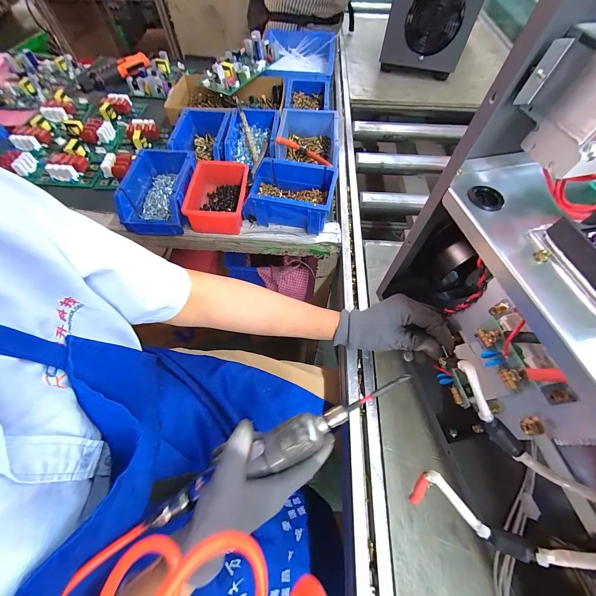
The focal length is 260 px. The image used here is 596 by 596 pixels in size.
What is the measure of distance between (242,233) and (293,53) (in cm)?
68.1

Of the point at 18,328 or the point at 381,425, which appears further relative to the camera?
the point at 381,425

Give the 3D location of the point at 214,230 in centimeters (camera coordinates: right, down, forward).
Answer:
(-15.1, -12.2, 47.5)

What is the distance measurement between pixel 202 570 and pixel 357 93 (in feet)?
3.549

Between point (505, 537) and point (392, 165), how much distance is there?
2.360 ft

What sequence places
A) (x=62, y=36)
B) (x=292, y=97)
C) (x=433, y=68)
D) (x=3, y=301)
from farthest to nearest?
(x=62, y=36) → (x=433, y=68) → (x=292, y=97) → (x=3, y=301)

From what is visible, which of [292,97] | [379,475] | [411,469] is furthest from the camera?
[292,97]

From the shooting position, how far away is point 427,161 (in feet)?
2.211

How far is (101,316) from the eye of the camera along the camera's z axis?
25.9cm

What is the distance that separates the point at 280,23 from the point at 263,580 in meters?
1.291

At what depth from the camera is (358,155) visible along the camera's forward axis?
68.5 centimetres

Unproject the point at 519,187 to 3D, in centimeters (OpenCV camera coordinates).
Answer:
(22.0, -10.9, 26.2)

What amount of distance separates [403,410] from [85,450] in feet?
1.197

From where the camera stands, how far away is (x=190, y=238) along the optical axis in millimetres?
486

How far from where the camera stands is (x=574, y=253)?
0.190m

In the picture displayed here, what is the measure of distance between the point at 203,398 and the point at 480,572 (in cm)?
40.1

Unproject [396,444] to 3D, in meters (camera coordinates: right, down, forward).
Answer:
(0.134, 0.199, 0.358)

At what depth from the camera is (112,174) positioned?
0.543 m

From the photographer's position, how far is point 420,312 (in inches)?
12.60

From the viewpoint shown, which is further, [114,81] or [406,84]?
[406,84]

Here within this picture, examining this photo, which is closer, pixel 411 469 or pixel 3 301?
pixel 3 301

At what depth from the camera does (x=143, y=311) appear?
288mm

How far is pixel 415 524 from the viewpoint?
0.312 m
